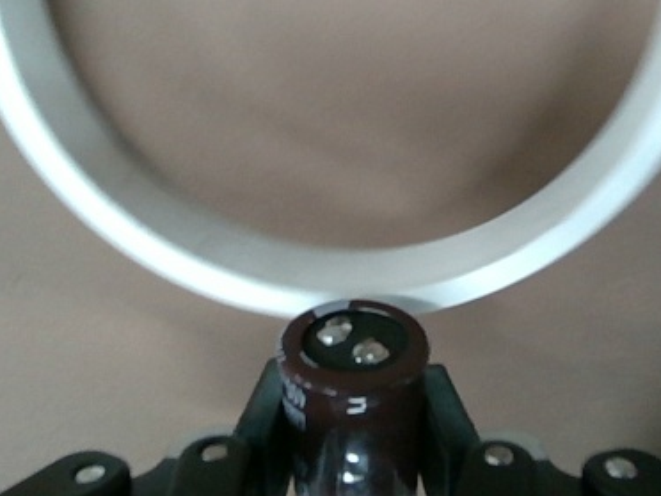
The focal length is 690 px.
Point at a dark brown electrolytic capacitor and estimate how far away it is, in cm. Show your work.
Location: (350, 356)
Edge pixels: (294, 440), (416, 440)
Apparent span = 416 − 294 = 122 px
Real span ≈ 2.4 cm
Depth = focal length × real span / apparent span = 690 × 2.4 / 122 = 13.6 cm
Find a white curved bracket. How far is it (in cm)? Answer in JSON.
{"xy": [208, 255], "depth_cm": 17.0}
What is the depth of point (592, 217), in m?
0.154
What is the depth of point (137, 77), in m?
0.173
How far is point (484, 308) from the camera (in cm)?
18.5
